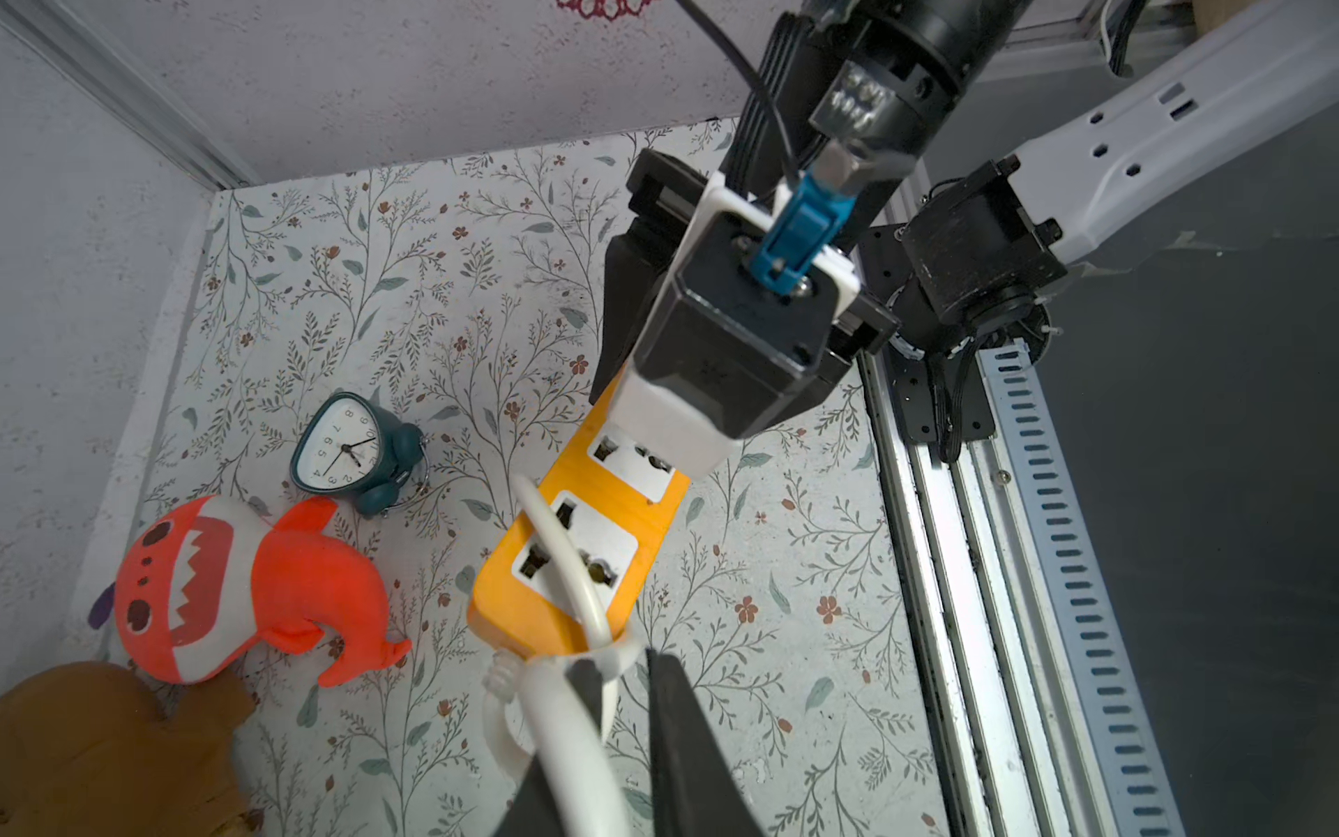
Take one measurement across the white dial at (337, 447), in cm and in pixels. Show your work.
Physical size ≈ 6.8 cm
Edge pixels: (312, 425), (367, 474)
Size in the image = √((367 - 312)² + (474 - 425)²) = 74 px
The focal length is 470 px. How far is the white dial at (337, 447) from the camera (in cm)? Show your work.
Distance = focal length · physical size / size in the image = 470 · 6.8 / 74 = 43.2 cm
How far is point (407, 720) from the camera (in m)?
0.378
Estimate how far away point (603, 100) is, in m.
0.551
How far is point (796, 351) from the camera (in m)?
0.094
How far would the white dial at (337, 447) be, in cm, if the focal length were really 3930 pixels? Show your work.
Distance = focal length · physical size / size in the image = 3930 · 6.8 / 74 = 361.1 cm
